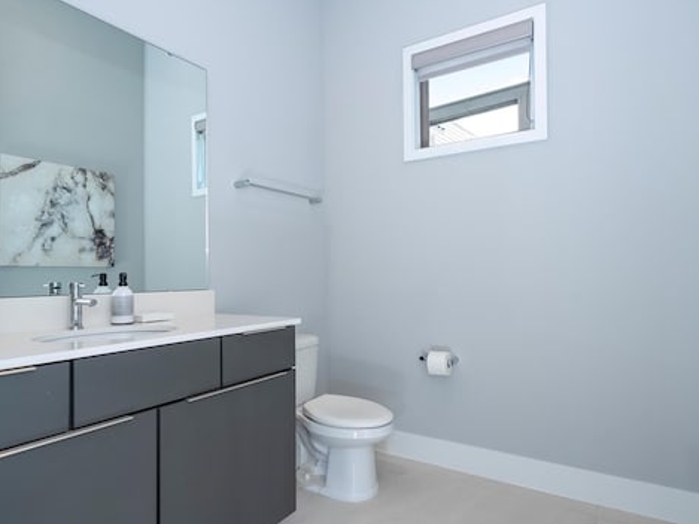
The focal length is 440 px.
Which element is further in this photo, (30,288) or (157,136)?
(157,136)

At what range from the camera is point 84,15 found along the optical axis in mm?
1684

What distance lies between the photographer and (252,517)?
5.08 ft

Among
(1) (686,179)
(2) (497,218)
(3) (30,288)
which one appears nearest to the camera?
(3) (30,288)

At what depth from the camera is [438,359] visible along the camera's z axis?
2313 mm

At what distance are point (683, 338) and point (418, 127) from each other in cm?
169

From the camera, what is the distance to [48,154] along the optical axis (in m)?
1.58

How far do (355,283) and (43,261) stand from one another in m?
1.63

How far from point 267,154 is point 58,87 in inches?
40.4

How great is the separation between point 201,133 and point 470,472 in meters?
2.20

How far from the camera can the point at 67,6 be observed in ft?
5.38

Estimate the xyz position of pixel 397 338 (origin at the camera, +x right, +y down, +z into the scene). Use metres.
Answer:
(0.28, 0.45, 2.58)

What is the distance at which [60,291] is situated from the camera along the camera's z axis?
159 centimetres

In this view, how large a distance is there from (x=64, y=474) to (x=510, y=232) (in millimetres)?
2026

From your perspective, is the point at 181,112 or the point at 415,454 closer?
the point at 181,112

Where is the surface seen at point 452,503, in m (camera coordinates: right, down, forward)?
(0.48, 1.12, 2.01)

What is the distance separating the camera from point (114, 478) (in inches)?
44.8

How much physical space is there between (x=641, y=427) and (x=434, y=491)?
3.22 ft

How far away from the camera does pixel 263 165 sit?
2.41 m

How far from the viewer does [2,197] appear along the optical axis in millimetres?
1454

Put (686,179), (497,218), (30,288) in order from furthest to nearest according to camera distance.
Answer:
(497,218)
(686,179)
(30,288)

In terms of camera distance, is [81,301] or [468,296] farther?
[468,296]

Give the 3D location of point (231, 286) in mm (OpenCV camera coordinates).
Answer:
(-591, 125, 2215)
